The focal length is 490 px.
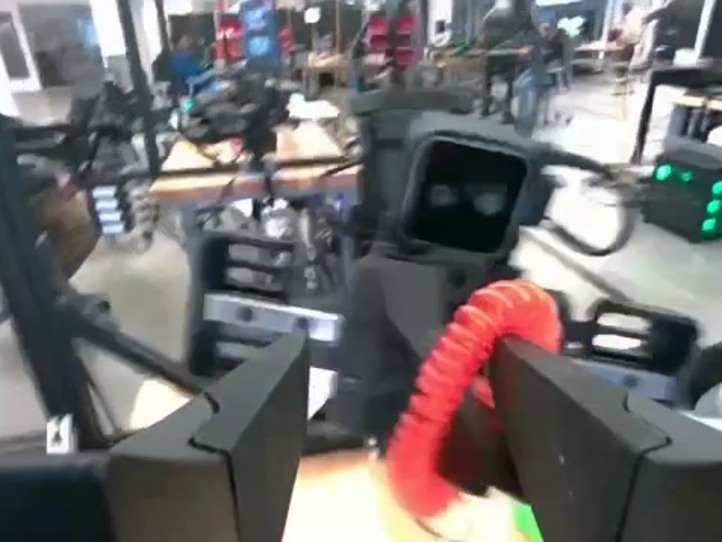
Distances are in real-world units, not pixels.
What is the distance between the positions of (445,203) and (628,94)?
541.8cm

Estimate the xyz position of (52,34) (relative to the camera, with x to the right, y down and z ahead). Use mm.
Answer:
(-2252, -1728, 3537)

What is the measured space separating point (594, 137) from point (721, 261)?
223.0 centimetres

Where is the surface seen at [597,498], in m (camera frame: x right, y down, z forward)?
(0.034, 0.032, 0.070)

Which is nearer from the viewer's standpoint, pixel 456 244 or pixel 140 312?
pixel 456 244

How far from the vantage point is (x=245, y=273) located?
0.610ft

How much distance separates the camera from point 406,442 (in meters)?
0.113

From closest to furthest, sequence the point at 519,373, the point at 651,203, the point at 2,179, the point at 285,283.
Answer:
1. the point at 519,373
2. the point at 285,283
3. the point at 2,179
4. the point at 651,203

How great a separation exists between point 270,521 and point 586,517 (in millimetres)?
48

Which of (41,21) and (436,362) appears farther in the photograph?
(41,21)

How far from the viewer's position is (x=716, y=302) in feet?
8.132

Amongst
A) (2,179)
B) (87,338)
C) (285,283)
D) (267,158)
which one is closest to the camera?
(285,283)

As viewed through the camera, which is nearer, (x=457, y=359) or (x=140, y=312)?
(x=457, y=359)

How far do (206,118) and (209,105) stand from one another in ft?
0.186

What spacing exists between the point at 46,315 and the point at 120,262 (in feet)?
9.140

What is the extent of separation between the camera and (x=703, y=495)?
52mm

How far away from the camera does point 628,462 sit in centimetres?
6.3

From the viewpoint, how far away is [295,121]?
7.177ft

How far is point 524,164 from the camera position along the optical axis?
0.609ft

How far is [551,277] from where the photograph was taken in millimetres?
2802

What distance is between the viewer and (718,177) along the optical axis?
3000mm

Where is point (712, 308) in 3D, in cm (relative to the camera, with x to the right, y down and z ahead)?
(175.5, 18.5, 244.0)

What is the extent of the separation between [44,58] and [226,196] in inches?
116.57
